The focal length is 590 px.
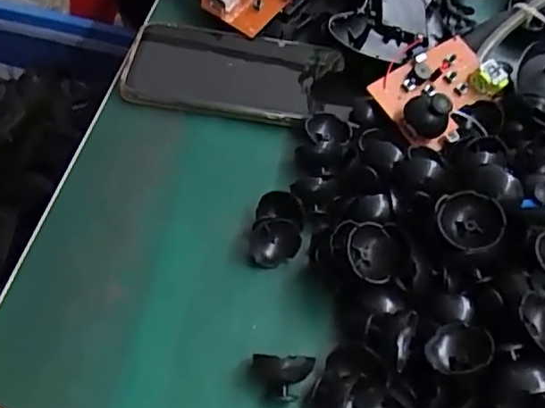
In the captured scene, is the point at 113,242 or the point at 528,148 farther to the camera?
the point at 528,148

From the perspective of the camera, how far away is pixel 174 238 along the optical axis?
321 mm

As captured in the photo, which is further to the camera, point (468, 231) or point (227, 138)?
point (227, 138)

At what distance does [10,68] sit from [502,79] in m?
0.95

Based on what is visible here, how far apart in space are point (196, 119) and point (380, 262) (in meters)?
0.15

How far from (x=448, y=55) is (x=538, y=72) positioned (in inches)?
2.75

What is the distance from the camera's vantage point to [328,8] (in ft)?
1.42

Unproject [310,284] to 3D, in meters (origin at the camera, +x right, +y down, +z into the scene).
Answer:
(0.019, 0.041, 0.311)

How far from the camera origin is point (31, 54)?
40.10 inches

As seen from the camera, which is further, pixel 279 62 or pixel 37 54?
pixel 37 54

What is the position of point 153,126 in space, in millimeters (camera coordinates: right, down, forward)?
(-76, -49, 364)

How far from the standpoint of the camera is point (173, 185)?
13.46 inches

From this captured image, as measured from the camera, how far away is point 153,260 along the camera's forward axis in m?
0.31

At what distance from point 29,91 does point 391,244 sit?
33.76 inches

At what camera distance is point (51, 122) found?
0.89 meters

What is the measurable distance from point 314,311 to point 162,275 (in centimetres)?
8.0

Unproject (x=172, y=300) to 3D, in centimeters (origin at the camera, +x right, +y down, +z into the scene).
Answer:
(-5.0, 4.8, 29.8)

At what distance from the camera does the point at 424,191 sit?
1.026 ft

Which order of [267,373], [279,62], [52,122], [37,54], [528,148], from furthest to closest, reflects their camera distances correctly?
[37,54] → [52,122] → [279,62] → [528,148] → [267,373]

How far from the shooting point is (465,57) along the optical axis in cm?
39.4

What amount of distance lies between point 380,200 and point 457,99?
0.360 ft

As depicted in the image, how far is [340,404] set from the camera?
261mm

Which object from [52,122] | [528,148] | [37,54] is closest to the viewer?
[528,148]
